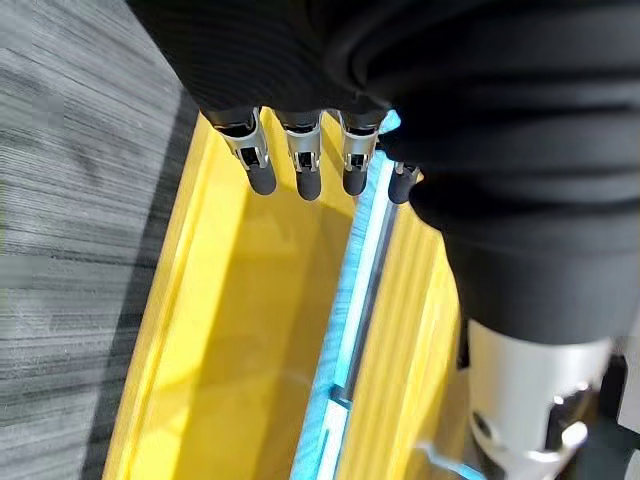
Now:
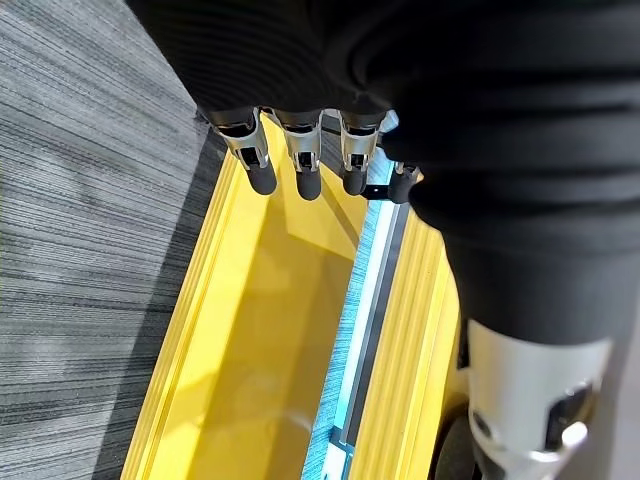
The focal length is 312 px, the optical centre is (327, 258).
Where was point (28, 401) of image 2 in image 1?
[14, 357]
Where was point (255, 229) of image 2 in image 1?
[245, 172]
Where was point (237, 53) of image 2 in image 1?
on the gripper
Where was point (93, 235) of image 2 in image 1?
[67, 181]
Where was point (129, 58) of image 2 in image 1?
out of view
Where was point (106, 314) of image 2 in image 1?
[89, 268]
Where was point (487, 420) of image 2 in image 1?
on the gripper
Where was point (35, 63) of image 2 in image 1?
out of view
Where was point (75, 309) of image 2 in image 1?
[54, 261]
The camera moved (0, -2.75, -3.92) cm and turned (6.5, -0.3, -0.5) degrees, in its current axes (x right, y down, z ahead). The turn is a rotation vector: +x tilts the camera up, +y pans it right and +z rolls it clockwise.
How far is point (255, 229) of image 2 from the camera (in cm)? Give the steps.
Same point in image 1: (245, 172)
Lens distortion: small
With the camera's turn undone = (245, 172) rotated by (-6.5, 0.3, 0.5) degrees = (249, 208)
Shift in y = 208 - 229 = -21 px
Pixels from centre = 208 - 258 = -50 px
Depth = (focal length × move down - pixels from centre × move ahead) / shift = (312 × (-2.75) - (-50) × (-3.92)) / (-21) = (-858 - 196) / (-21) = -1054 / (-21) = 50.2 cm
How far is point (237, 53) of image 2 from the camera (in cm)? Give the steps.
Same point in image 1: it moves with the camera, so can't triangulate
Depth ≈ 7.3 cm
